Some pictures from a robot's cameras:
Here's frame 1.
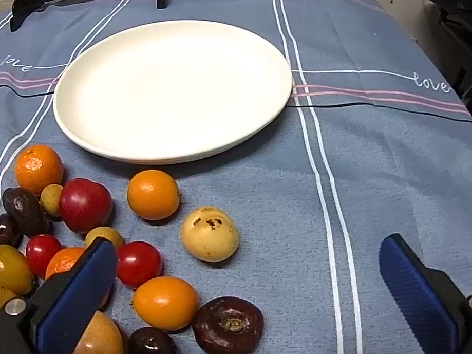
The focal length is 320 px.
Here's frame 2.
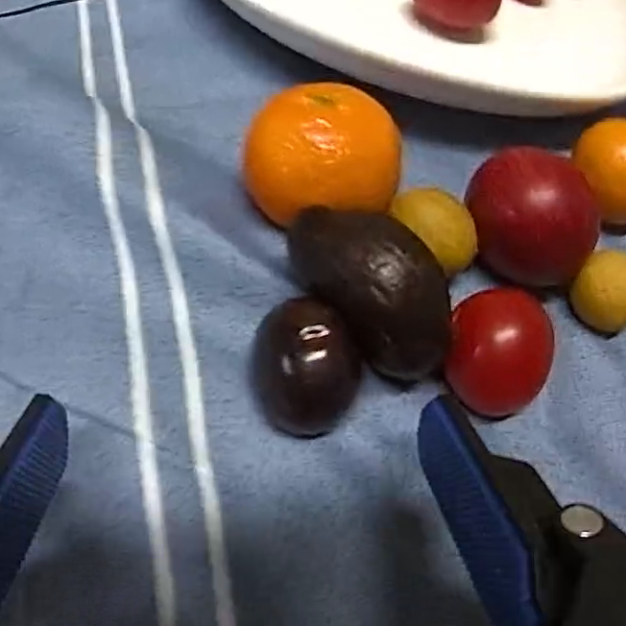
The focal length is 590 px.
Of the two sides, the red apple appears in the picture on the right.
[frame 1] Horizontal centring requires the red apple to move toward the right.
